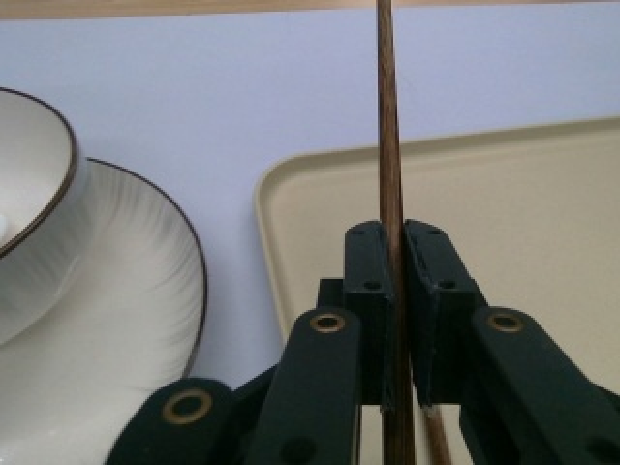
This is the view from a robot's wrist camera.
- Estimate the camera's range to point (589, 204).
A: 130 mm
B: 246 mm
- B: 246 mm
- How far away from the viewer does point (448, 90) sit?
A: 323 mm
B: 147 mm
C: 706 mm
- A: 323 mm
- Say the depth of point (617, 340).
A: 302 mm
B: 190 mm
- B: 190 mm
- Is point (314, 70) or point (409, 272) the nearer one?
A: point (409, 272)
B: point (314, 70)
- A: point (409, 272)
